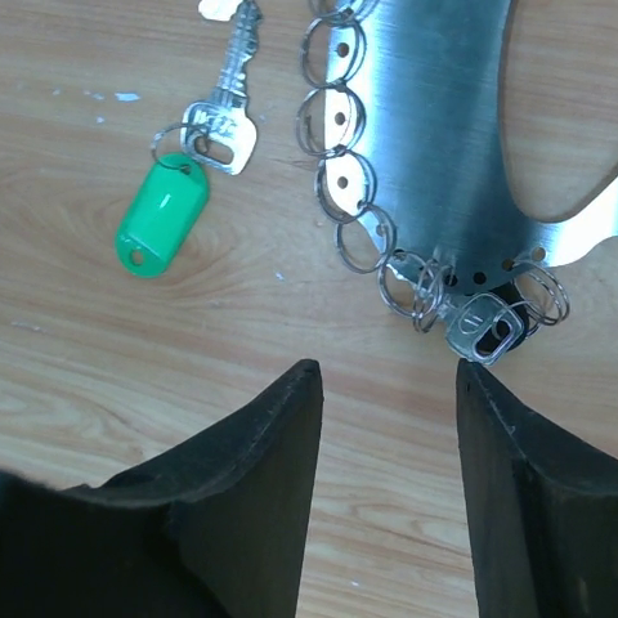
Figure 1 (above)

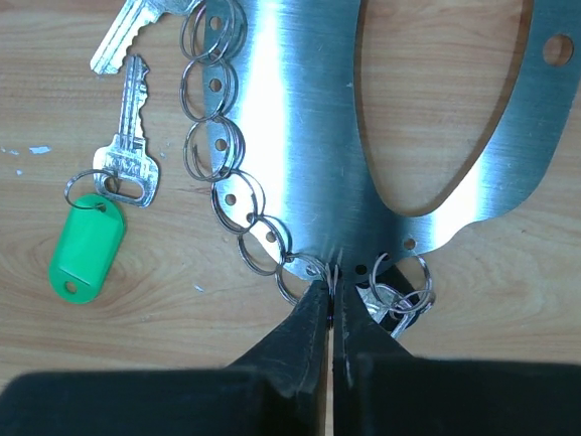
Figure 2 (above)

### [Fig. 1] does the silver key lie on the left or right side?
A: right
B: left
B

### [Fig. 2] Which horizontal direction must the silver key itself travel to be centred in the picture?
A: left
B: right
B

